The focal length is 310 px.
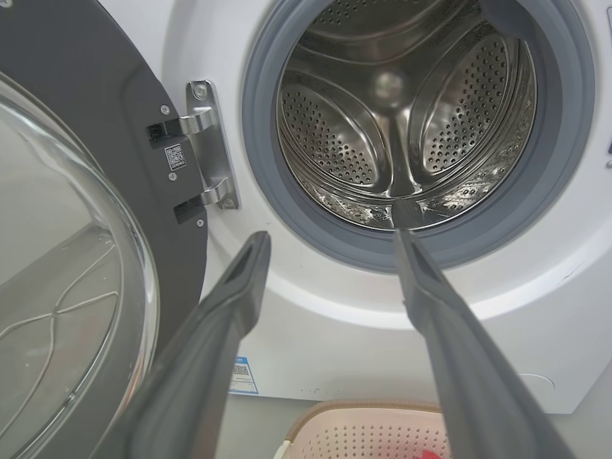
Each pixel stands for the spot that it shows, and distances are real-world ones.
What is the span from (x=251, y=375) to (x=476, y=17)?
2.429ft

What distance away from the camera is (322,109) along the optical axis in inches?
26.44

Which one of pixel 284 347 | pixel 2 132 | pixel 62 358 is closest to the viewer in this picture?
pixel 2 132

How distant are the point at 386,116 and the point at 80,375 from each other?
0.625 metres

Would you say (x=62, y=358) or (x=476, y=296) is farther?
(x=476, y=296)

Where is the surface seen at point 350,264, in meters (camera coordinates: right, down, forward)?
(0.056, 0.045, 0.403)

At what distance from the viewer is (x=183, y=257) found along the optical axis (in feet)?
1.070

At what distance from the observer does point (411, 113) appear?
638mm

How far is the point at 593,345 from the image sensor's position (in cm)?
38.1

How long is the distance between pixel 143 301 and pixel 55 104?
0.140 meters

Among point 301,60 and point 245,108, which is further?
point 301,60

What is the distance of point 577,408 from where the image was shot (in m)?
0.494

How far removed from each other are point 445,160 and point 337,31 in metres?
0.351

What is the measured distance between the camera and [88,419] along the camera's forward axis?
0.245 m

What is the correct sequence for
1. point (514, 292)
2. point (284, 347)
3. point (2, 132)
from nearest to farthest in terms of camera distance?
point (2, 132) < point (514, 292) < point (284, 347)

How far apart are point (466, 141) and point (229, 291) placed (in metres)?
0.711

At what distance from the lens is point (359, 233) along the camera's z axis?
437 millimetres

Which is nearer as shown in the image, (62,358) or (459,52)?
(62,358)

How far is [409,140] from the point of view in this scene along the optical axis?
0.669 meters

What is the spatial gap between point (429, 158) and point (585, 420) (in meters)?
0.561

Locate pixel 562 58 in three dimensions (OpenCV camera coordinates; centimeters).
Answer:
(21.9, -14.7, 24.0)

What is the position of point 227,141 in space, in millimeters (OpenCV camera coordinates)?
(-84, -94, 347)

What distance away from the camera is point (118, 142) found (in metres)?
0.251
